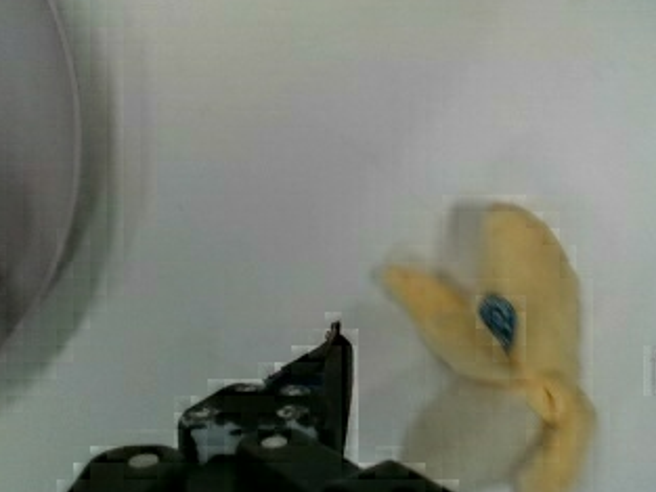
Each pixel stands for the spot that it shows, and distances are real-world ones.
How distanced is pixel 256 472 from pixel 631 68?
21.5cm

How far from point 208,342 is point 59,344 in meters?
0.057

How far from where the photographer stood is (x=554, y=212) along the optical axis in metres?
0.242

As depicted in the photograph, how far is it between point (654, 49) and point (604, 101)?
0.091ft

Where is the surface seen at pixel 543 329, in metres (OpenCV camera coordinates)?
(0.081, 0.031, 0.238)

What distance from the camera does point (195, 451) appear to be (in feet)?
0.358

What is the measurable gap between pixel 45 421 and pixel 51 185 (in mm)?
91

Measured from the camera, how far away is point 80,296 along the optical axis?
0.849 feet

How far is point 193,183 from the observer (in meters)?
0.255

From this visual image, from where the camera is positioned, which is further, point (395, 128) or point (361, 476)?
point (395, 128)

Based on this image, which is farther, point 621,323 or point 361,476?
point 621,323

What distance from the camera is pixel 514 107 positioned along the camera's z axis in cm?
24.3

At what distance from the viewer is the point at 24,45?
9.54 inches

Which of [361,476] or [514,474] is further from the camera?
[514,474]

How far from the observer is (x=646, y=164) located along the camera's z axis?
240 millimetres

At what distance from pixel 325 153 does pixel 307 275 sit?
0.156ft

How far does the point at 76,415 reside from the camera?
259mm

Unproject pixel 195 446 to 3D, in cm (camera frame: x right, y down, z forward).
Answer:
(-2.2, 3.3, 10.9)

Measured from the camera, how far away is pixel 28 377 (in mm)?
261

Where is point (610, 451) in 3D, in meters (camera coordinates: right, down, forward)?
(0.108, 0.078, 0.242)

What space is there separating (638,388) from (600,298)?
37mm
